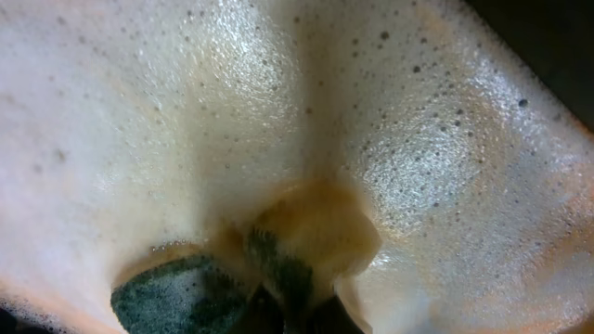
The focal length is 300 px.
The distance between the lens and the spot at x=393, y=160 is 8.1 cm.
Seen from the camera, the spot at x=582, y=150 lies at a depth of 7.7 cm.
The estimated depth of the spot at x=579, y=275 from the camera is 9.4 cm.
Seen from the camera, the spot at x=303, y=73 lies at a depth of 7.3 cm.
The z-distance from the camera to the spot at x=506, y=64 is 7.0 cm.
The spot at x=238, y=113 and the spot at x=506, y=64 are 6.6 cm apart.
